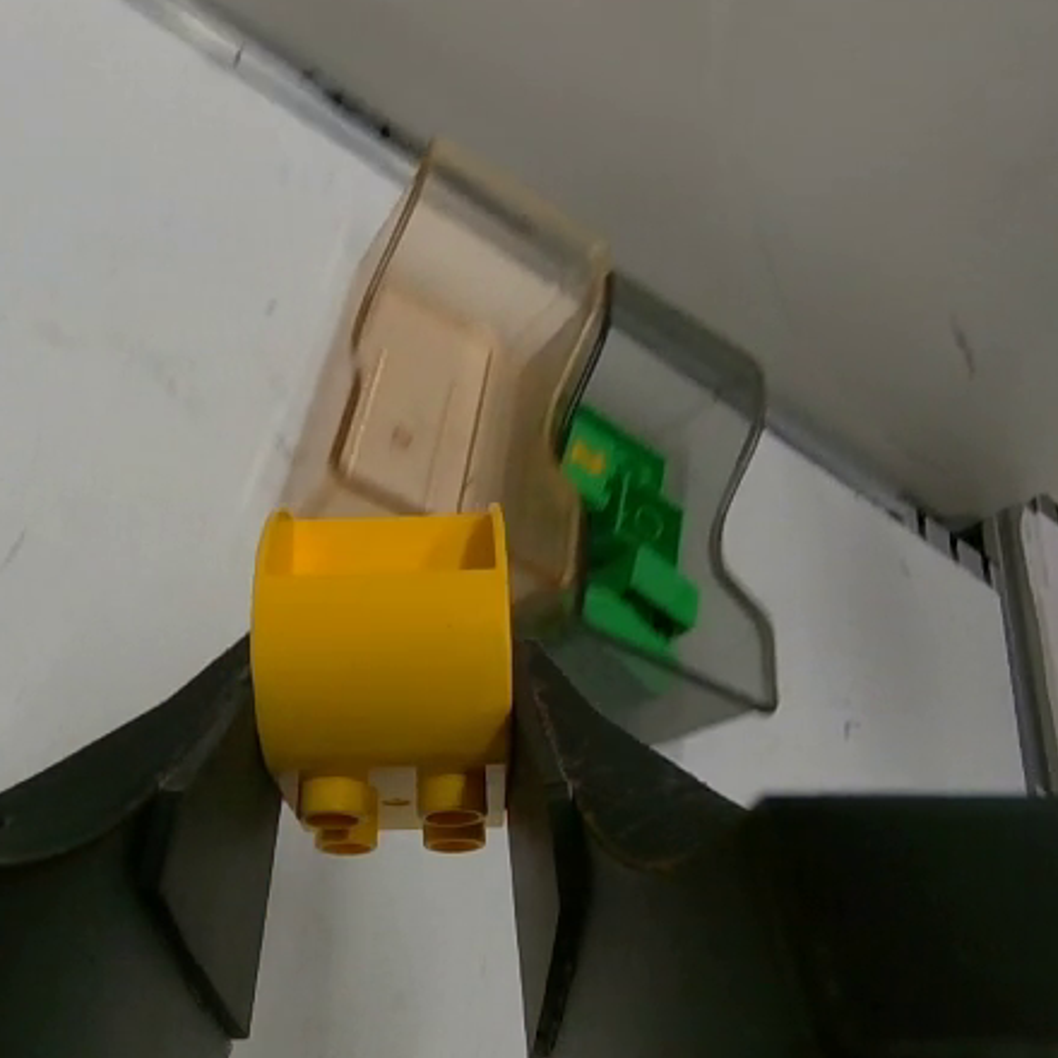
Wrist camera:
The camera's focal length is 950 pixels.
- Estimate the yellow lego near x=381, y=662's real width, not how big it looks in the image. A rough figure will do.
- About 3 cm, judging by the image.
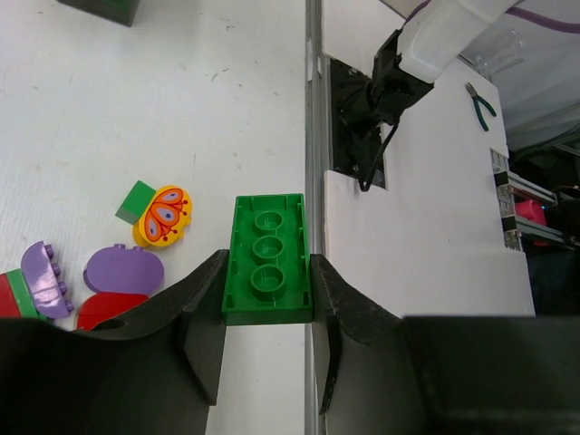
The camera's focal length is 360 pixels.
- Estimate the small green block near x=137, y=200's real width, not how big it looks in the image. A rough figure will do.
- About 2 cm, judging by the image.
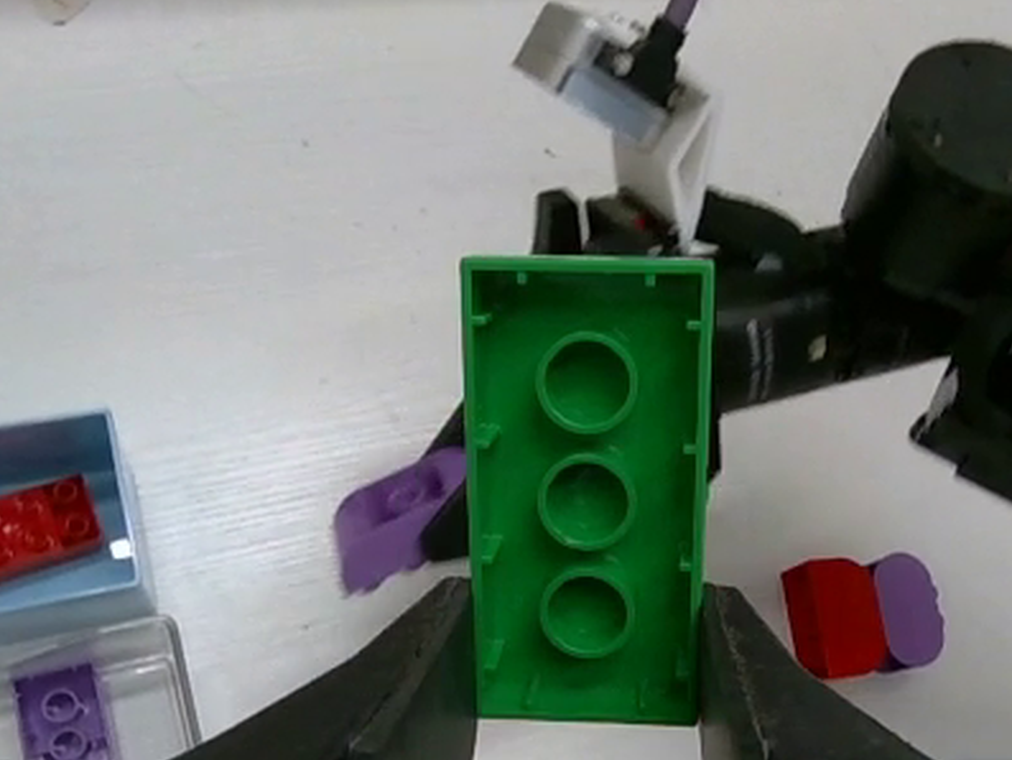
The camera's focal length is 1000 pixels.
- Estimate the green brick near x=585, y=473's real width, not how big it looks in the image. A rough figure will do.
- About 3 cm, judging by the image.
